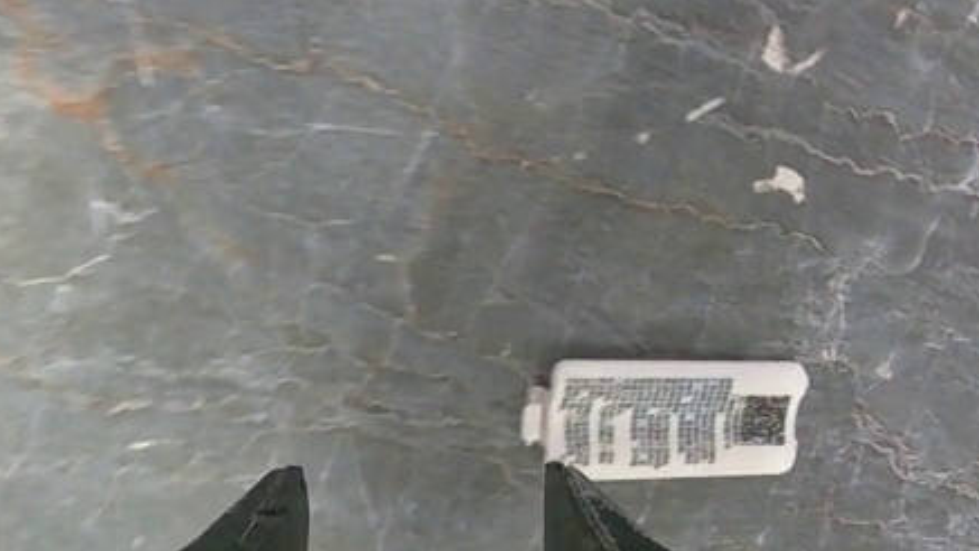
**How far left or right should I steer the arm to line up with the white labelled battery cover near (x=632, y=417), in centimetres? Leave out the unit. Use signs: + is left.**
-4.0

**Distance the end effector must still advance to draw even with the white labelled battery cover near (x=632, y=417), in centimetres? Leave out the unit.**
3.3

